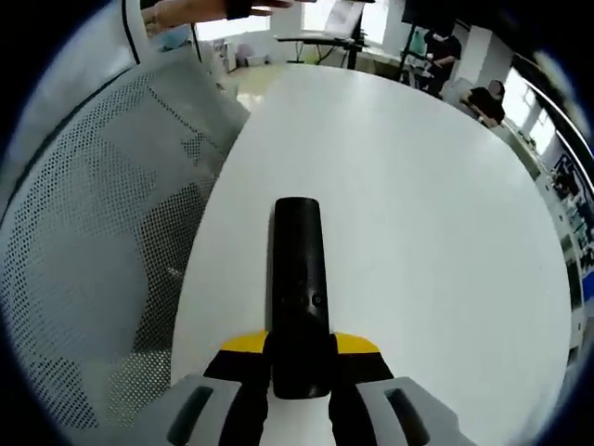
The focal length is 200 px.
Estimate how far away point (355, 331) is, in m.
0.131
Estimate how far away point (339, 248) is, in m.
0.162
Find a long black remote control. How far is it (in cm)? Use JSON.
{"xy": [300, 332], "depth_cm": 10.5}
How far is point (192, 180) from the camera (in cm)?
22.8
